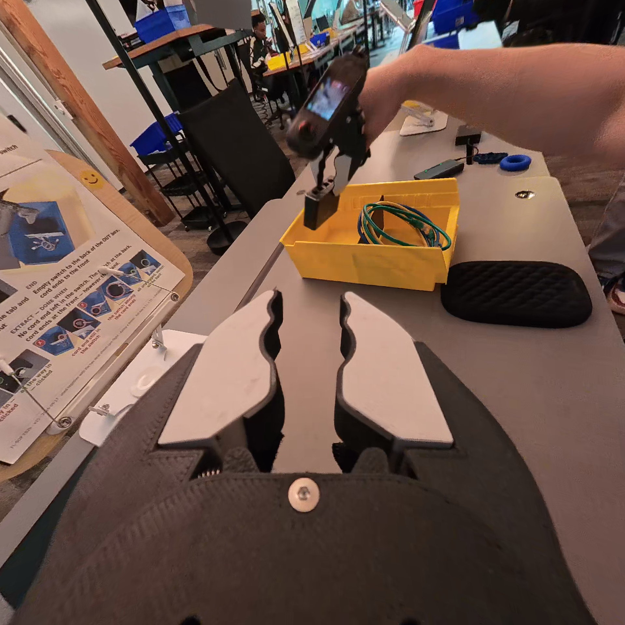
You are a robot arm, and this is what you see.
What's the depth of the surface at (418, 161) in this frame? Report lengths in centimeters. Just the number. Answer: 86.1
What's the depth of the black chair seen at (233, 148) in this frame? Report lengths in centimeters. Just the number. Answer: 95.9
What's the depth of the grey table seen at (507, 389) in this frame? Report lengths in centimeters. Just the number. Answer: 32.8
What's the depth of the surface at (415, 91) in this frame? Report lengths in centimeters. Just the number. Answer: 34.5
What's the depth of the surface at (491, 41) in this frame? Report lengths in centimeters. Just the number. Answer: 155.2
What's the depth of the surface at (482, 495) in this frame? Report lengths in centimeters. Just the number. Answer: 5.3
